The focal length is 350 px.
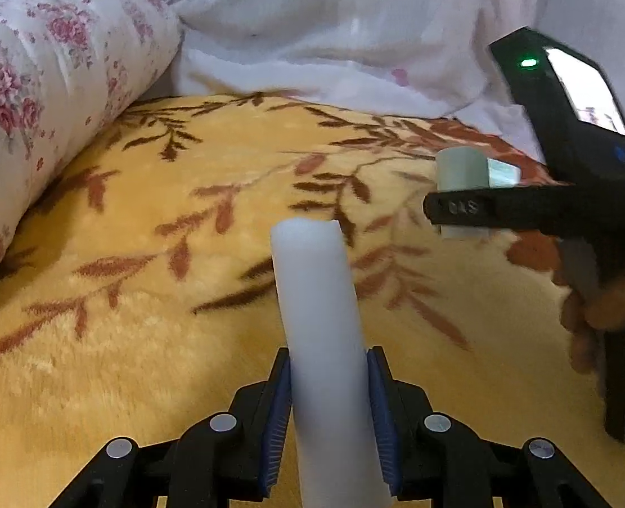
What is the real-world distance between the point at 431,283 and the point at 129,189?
0.936ft

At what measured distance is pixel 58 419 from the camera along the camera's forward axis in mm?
119

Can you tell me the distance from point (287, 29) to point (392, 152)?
0.293 m

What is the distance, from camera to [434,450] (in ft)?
0.217

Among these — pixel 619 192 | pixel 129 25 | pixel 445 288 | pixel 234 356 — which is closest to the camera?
pixel 619 192

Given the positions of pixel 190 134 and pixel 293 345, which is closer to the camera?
pixel 293 345

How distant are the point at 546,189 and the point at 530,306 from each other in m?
0.164

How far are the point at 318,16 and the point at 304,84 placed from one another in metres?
0.124

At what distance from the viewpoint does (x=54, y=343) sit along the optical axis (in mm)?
160

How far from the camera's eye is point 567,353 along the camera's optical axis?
17.9 cm

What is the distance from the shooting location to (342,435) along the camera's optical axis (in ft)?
0.321

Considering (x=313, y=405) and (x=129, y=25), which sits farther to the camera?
(x=129, y=25)

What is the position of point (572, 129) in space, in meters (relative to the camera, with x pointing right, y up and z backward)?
(0.105, 0.054, -0.105)

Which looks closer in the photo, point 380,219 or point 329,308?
point 329,308

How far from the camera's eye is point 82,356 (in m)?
0.157

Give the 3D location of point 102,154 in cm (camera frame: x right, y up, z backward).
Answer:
(-24.7, 12.0, -34.2)

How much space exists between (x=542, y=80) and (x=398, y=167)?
0.278 metres

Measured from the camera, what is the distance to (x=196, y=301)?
208 millimetres

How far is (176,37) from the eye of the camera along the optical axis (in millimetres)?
499

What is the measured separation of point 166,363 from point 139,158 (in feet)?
0.882

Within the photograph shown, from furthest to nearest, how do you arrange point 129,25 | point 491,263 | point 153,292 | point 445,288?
point 129,25, point 491,263, point 445,288, point 153,292

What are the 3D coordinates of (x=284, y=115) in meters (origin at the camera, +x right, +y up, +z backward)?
(-0.043, 0.205, -0.482)

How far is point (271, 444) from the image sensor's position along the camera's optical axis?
2.91 inches
